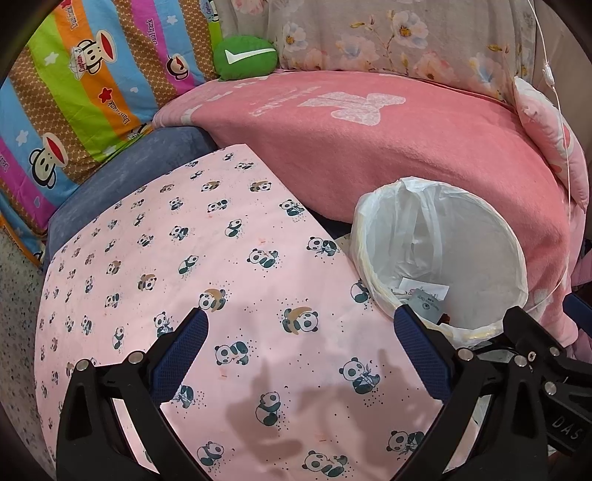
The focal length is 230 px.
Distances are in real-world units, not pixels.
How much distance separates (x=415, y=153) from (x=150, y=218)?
0.477 meters

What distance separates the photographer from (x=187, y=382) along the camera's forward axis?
0.175m

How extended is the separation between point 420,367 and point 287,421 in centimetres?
13.8

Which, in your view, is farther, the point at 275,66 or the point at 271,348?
the point at 275,66

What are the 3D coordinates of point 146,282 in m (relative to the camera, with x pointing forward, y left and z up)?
(0.257, 0.213, -0.054)

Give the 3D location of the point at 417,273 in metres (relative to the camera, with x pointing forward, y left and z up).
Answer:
(0.433, -0.244, -0.065)

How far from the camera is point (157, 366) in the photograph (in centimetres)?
6.1

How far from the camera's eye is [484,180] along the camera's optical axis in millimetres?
276

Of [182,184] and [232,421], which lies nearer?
[232,421]

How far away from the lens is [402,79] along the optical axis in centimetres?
66.5

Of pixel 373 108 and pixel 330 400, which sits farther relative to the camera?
pixel 373 108

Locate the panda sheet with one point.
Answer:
[167,259]

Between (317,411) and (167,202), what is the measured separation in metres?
0.403

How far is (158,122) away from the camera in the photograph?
782 millimetres

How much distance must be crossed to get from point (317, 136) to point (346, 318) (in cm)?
36.0

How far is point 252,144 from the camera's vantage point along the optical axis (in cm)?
55.1

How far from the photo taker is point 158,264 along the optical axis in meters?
0.274

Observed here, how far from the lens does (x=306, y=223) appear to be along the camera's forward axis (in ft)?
0.951
